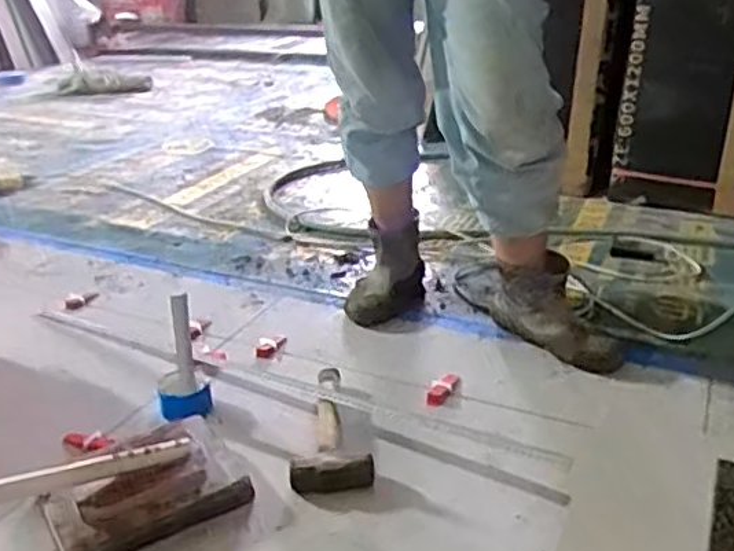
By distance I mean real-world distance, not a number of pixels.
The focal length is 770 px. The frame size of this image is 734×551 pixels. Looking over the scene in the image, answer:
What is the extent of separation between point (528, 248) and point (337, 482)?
1.616 feet

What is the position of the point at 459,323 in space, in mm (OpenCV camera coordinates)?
(162, 84, 1347)

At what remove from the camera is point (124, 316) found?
4.437 ft

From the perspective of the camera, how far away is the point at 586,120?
1.840 metres

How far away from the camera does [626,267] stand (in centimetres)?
155.7

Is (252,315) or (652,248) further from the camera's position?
(652,248)

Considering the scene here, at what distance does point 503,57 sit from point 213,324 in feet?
2.148

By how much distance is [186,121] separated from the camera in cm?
263.8

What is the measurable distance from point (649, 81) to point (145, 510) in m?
1.623

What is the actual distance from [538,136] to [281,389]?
52.8 cm

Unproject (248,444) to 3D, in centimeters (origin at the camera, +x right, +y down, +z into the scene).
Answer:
(-16.2, 23.0, 105.7)

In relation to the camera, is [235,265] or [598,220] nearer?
[235,265]

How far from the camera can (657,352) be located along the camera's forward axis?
1249mm

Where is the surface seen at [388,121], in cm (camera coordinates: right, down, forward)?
(3.6, -26.1, 129.8)

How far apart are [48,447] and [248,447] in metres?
0.347

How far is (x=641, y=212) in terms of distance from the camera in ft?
6.003

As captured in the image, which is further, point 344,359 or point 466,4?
point 344,359

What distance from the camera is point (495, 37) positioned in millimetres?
1081

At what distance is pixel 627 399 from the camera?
3.664ft

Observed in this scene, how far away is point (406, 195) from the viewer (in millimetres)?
1423

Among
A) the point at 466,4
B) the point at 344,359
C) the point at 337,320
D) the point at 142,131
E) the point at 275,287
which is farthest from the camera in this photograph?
the point at 142,131

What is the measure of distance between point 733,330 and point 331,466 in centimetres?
70.9

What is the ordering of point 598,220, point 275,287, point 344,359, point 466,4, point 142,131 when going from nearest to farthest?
point 466,4 → point 344,359 → point 275,287 → point 598,220 → point 142,131
